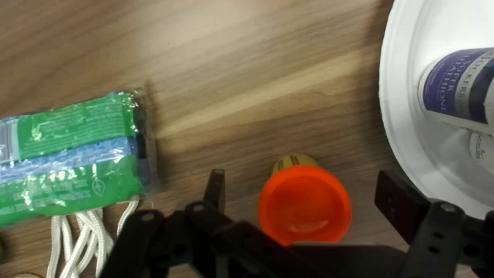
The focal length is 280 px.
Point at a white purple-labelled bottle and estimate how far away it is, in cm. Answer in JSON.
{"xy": [451, 85], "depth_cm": 15.0}
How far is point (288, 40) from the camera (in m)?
0.186
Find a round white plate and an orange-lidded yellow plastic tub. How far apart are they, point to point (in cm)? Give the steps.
Round white plate: pixel (397, 73), depth ≈ 16.4 cm
Orange-lidded yellow plastic tub: pixel (305, 206), depth ≈ 15.7 cm
Difference across the image ≈ 9.3 cm
Depth difference = 16.4 - 15.7 = 0.7 cm
Straight-line distance = √(difference across the image² + depth difference²) = √(9.3² + 0.7²) = 9.3 cm
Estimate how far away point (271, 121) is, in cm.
19.9
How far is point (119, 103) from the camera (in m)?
0.183
